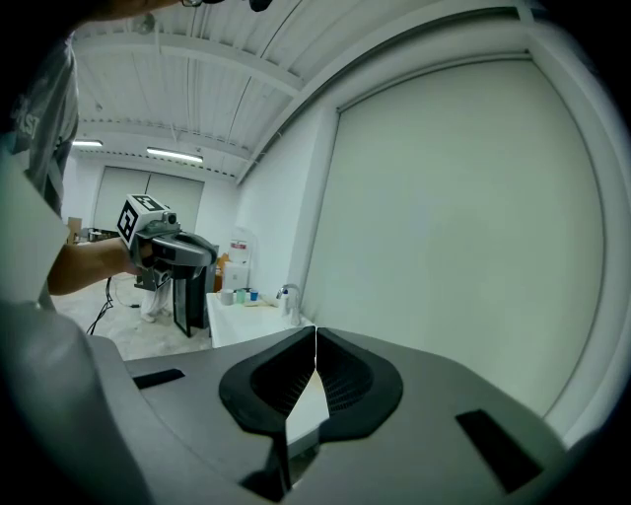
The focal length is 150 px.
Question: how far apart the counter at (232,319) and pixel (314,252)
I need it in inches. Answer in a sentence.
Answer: The counter at (232,319) and pixel (314,252) sit about 27 in from each other.

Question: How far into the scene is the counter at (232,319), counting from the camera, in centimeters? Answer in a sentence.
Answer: Along the camera's viewing axis, the counter at (232,319) is 73 cm out.

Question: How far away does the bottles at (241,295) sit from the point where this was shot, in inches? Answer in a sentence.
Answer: From the viewpoint of this photo, the bottles at (241,295) is 37 in away.

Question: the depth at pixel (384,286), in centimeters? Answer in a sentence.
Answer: Along the camera's viewing axis, pixel (384,286) is 66 cm out.

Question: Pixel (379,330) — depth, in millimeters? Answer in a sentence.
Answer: From the viewpoint of this photo, pixel (379,330) is 637 mm away.

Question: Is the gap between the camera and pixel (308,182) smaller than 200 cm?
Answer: Yes.

